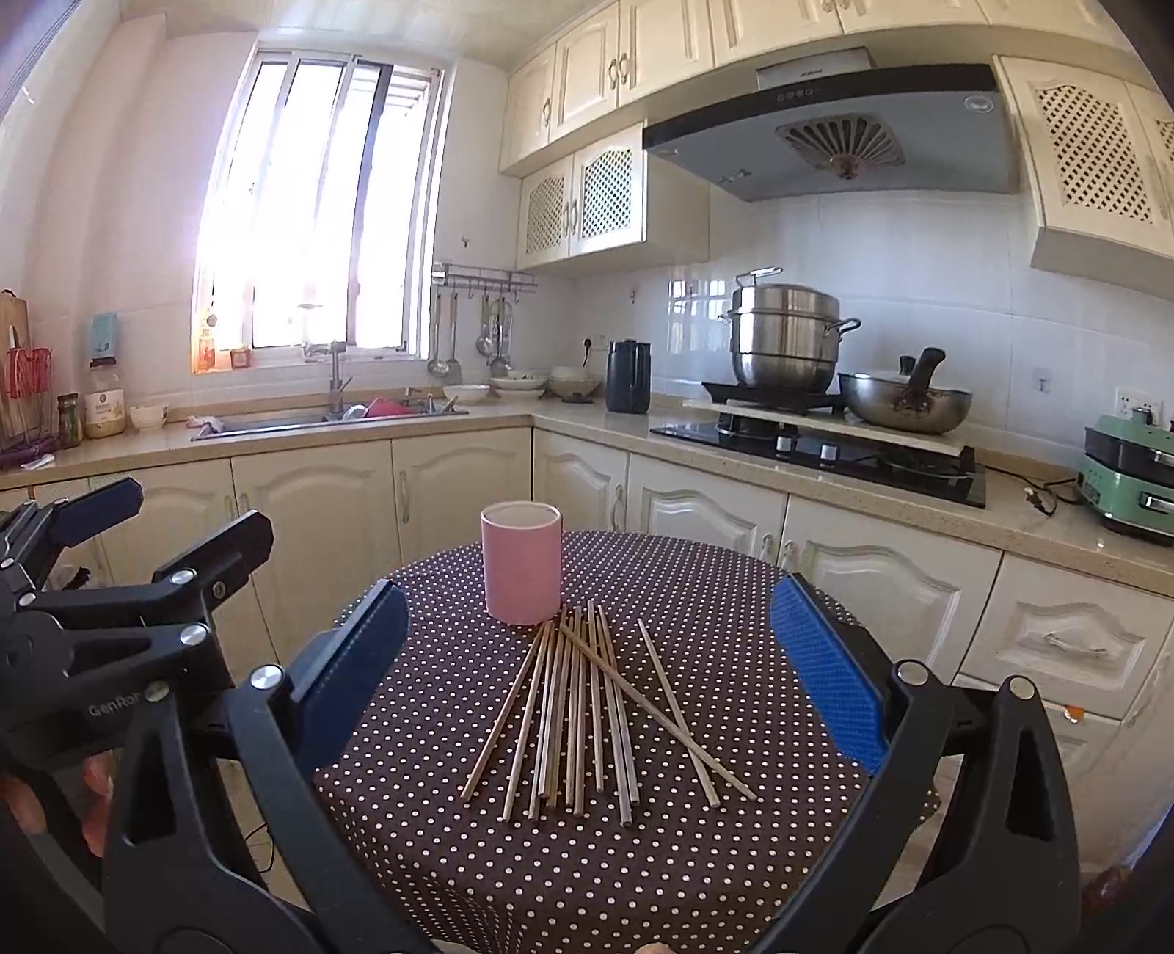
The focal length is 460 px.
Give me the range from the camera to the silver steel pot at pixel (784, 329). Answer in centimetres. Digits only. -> 92.5
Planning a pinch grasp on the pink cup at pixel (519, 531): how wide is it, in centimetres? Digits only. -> 7.7
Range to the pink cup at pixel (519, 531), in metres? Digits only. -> 0.414
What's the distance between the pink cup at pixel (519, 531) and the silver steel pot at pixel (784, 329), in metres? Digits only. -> 0.797
